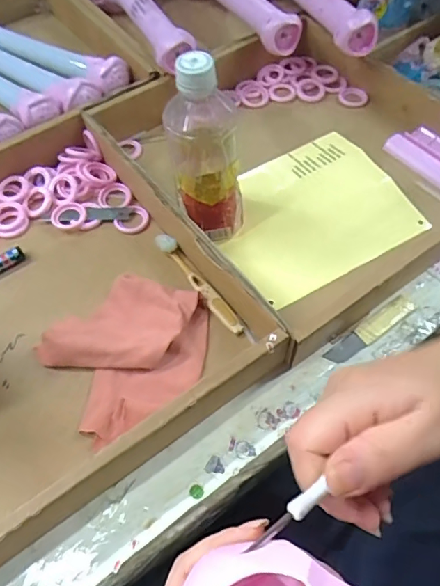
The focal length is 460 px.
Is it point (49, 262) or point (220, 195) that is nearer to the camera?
point (220, 195)

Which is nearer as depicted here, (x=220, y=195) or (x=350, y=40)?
(x=220, y=195)

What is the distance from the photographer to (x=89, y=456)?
1.221ft

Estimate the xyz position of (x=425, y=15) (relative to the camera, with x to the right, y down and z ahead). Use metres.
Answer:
(0.293, -0.397, 0.662)

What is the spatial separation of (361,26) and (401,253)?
286 mm

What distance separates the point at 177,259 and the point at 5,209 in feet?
0.67

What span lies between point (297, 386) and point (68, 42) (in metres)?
0.65

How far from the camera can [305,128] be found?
0.58 metres

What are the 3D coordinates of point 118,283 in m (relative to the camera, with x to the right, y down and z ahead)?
(-0.098, -0.009, 0.448)

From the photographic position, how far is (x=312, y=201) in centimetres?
51.6

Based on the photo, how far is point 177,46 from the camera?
1.718ft

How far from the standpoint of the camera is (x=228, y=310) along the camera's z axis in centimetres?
44.0

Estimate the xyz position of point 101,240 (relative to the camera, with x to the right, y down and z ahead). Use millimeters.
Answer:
(-127, -56, 495)

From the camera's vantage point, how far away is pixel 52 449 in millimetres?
378

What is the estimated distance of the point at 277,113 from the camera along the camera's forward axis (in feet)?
1.95

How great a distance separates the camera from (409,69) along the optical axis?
62.7 centimetres

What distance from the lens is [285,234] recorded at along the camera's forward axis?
50.5 centimetres

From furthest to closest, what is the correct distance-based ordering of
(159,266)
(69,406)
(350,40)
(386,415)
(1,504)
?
(350,40)
(159,266)
(69,406)
(1,504)
(386,415)

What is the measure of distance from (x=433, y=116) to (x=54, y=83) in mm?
465

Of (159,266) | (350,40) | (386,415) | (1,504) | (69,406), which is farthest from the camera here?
(350,40)

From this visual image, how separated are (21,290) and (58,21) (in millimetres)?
494

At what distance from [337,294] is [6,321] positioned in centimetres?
31.4

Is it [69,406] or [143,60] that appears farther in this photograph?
[143,60]
